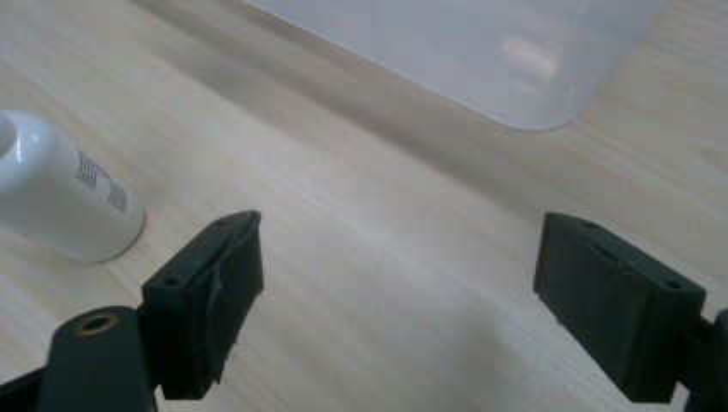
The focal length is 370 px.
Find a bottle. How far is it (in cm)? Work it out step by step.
Pixel: (66, 201)
Edge pixels: (21, 232), (85, 154)
Apparent size = √((85 - 21)² + (232 - 154)²) = 101 px
Physical size ≈ 2.9 cm
Distance from the camera = focal length · physical size / apparent size = 370 · 2.9 / 101 = 10.6 cm
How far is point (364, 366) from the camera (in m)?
0.12
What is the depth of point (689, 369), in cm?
6.3
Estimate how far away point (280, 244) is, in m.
0.14
